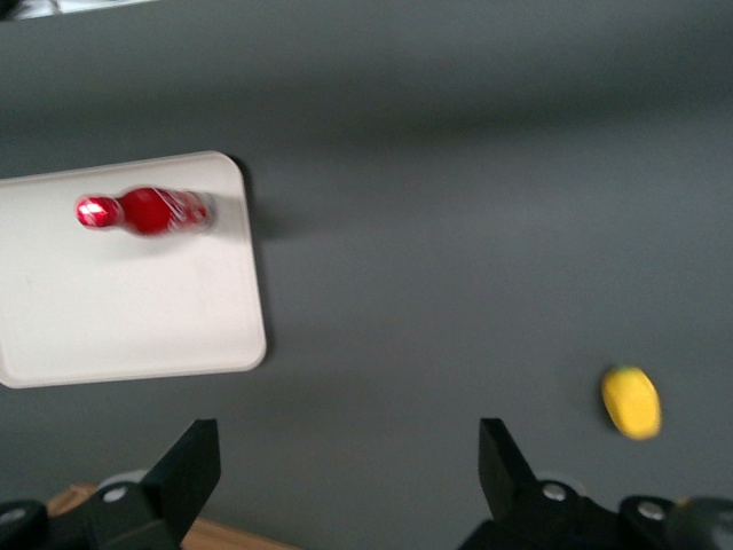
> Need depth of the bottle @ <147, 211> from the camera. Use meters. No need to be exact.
0.41 m.
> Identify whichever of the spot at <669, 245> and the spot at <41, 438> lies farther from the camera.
The spot at <41, 438>.
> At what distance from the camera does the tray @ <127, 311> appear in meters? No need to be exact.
0.55 m.
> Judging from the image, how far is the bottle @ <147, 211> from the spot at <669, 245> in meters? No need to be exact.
0.56 m.
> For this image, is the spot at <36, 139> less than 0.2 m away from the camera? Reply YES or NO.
NO.
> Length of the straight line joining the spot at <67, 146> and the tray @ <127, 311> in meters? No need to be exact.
0.21 m.
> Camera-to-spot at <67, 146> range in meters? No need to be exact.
0.53 m.
